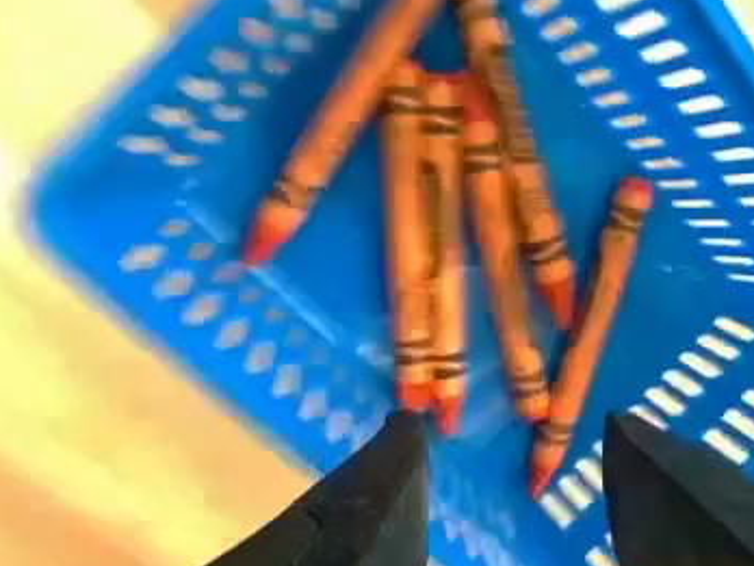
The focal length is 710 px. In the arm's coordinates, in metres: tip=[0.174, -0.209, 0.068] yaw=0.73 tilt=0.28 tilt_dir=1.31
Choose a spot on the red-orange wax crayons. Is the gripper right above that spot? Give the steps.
Red-orange wax crayons: pixel (417, 235)
Going straight down, the gripper lands at: (436, 336)
Error right in the image ≈ -0.006 m
Error up in the image ≈ 0.025 m
Image right, in the arm's axes = (cos(yaw), sin(yaw)) = (cos(0.73), sin(0.73)) = (0.745, 0.667)
Image up, in the arm's axes = (-sin(yaw), cos(yaw)) = (-0.667, 0.745)
Move = error right * image right + error up * image up = -0.006 * (0.745, 0.667) + 0.025 * (-0.667, 0.745) = (-0.021, 0.015) m
New position = tip + move = (0.174, -0.209) + (-0.021, 0.015) = (0.153, -0.194) m
Distance to move = sqrt((-0.021)^2 + 0.015^2) = 0.026 m
Lined up (within 0.02 m)? 0.026 >= 0.02, so no
